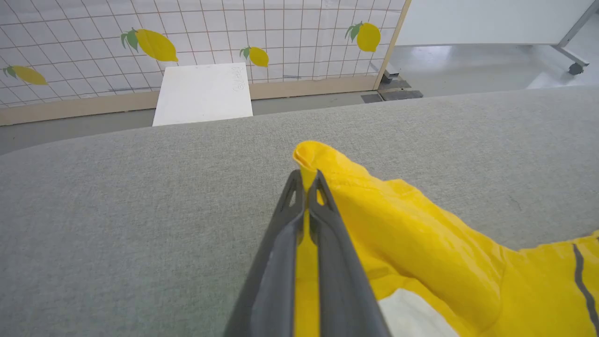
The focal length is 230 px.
For this image, is the camera closer to pixel 168,277 or not, when compared with pixel 211,28? Reply YES or NO.
YES
What's the depth of the white board at 204,94 in this frame, in centimetres? A rough figure will do. Answer in a sentence.
I'd say 59 cm.
How far away from the viewer does pixel 106,145 sit, in centimetres? A rough figure will do. Tell me briefly.
Somewhere near 21 cm.
Where along the depth axis is pixel 157,252, counting from the camera, in centimetres? A rough figure will do. Answer in a sentence.
It's 15 cm away.
Which one's nearer, pixel 64,303 or pixel 97,102? Answer in a sentence.
That would be pixel 64,303.
Find the real distance, not the image one, between the white board at 204,94 and pixel 157,252. In centimetres, please. A rough figure will do. Tell me briefly.
Looks like 52 cm.
From this vantage point, how far off is pixel 176,88, in centimetres? A rough figure will do. Answer in a sentence.
Pixel 176,88 sits about 59 cm away.
How long would a straight line from pixel 97,102 to pixel 211,28 be, in centimetres? A rough figure will do. Tell me briefly.
Close to 44 cm.
